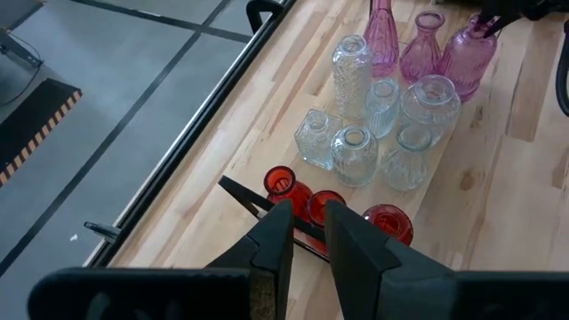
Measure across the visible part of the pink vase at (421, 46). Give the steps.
Actual span ≈ 4.7 cm
Opposite edges: (410, 42), (440, 54)
Apparent span = √((440 - 410)² + (54 - 42)²) = 32 px
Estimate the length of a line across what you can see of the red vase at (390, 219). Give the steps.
Actual span ≈ 4.3 cm
Opposite edges: (372, 207), (413, 234)
Apparent span = √((413 - 372)² + (234 - 207)²) = 49 px
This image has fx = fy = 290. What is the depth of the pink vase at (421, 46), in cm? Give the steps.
Depth = focal length × actual span / apparent span = 290 × 4.7 / 32 = 42.6 cm
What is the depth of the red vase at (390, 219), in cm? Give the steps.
Depth = focal length × actual span / apparent span = 290 × 4.3 / 49 = 25.4 cm
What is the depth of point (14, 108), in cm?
217.4
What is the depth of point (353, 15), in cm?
65.5
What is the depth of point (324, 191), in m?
0.33
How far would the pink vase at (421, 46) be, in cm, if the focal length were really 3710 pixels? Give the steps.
Depth = focal length × actual span / apparent span = 3710 × 4.7 / 32 = 544.9 cm
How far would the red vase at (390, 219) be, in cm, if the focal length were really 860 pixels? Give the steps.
Depth = focal length × actual span / apparent span = 860 × 4.3 / 49 = 75.5 cm
